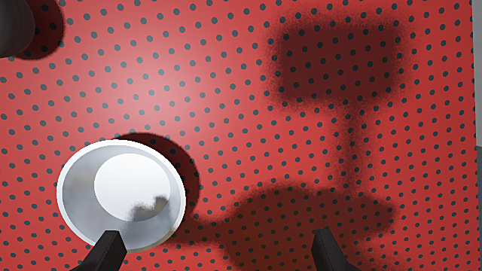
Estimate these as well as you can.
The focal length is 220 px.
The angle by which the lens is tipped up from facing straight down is 13 deg.
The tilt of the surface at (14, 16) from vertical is 12 deg.
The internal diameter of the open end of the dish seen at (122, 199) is 6 cm.
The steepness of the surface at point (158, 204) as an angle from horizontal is 0 deg.
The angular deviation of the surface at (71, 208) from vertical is 27 deg.
